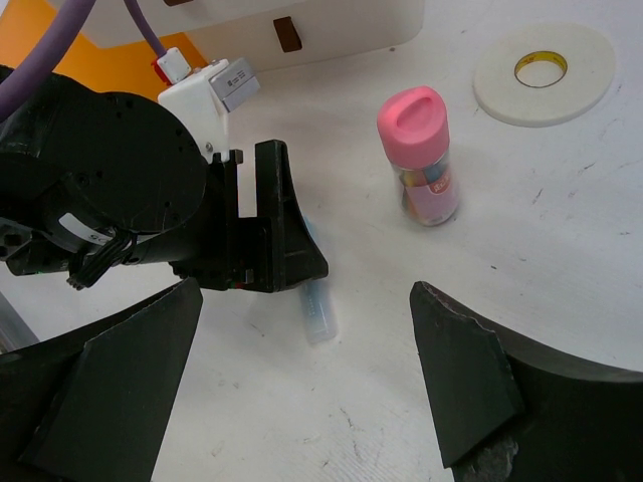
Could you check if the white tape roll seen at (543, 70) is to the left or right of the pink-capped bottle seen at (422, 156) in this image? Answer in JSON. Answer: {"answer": "right"}
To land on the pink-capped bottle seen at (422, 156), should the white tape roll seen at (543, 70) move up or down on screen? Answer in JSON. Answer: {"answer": "down"}
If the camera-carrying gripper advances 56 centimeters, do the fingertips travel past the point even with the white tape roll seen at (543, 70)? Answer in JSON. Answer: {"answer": true}
